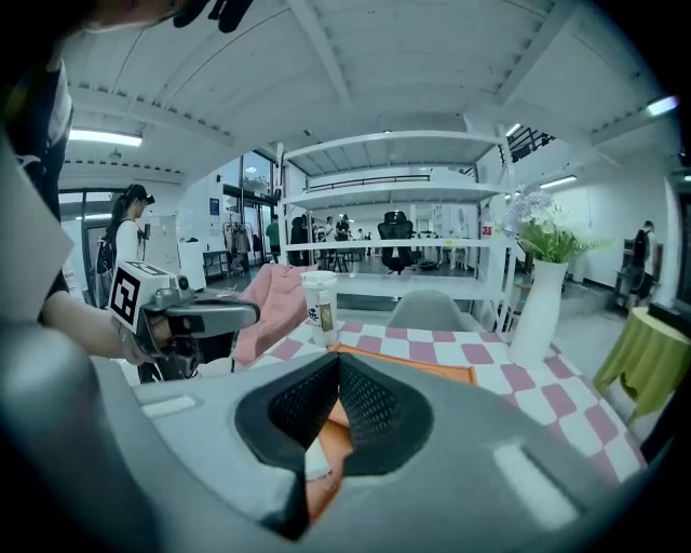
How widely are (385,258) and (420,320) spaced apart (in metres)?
1.760

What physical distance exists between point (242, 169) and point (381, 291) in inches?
229.74

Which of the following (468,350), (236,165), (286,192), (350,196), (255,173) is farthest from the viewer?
(286,192)

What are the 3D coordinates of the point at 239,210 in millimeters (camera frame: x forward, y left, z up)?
(4456, 3292, 1988)

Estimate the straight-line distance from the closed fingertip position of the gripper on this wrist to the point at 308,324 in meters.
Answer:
0.462

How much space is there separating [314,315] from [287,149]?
6.886 meters

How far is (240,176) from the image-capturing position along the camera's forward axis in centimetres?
423.6

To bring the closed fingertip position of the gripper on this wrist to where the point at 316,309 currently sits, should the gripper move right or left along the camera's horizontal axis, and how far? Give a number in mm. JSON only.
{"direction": "left", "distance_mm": 57}

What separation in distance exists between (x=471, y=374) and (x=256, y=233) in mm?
6281

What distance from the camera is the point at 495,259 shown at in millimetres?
1287

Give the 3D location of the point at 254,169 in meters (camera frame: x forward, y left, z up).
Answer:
(4.773, 3.151, 3.678)

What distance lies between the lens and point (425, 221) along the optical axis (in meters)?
5.660

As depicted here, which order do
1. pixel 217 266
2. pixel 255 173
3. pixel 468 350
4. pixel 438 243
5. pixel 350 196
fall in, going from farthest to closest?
pixel 255 173 → pixel 217 266 → pixel 350 196 → pixel 438 243 → pixel 468 350

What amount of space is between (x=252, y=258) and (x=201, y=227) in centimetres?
204.3

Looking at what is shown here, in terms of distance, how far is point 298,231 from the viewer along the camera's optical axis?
2.419m

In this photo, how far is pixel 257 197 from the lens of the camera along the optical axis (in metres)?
5.070

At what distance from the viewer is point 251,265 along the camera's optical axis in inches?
195.67

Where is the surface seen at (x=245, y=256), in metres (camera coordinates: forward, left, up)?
(4.535, 2.984, 0.502)

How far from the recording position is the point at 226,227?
12.567 ft

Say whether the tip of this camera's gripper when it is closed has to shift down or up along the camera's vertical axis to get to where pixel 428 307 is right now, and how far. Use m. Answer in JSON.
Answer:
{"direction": "down", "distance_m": 0.103}

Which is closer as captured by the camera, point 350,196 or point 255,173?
point 350,196

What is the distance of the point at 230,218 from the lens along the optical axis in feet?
13.317

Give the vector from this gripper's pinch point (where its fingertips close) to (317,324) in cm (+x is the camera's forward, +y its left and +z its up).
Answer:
(28.8, 5.7, -7.6)

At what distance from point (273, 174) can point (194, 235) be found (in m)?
4.352

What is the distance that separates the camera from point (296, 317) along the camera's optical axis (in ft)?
3.305

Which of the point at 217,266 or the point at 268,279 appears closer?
the point at 268,279

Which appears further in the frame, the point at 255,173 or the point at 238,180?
the point at 255,173
